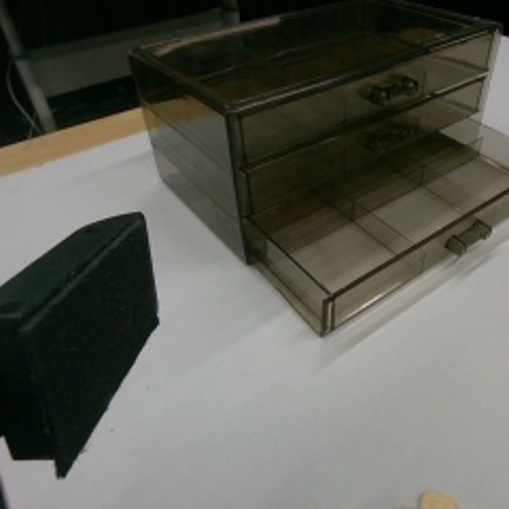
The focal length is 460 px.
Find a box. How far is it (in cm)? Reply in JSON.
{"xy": [319, 96], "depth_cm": 26.0}
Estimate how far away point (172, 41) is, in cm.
32.1
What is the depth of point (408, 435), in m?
0.215
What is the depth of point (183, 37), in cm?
32.6
